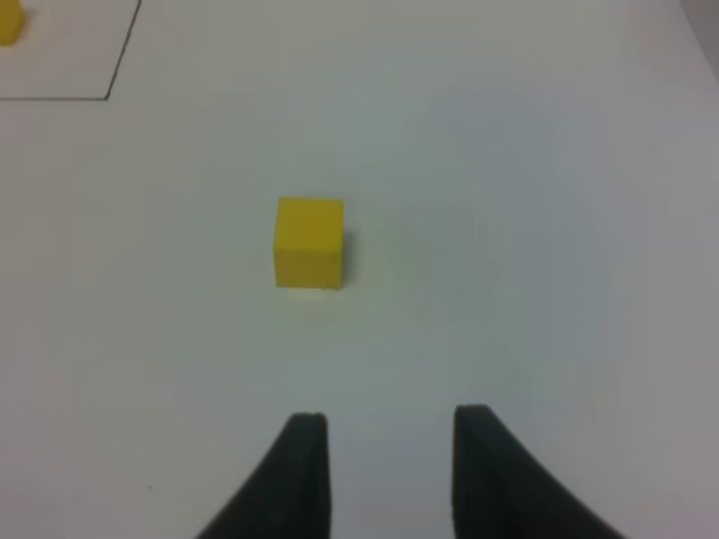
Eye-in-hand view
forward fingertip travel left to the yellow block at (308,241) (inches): 11
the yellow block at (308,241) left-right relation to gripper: left
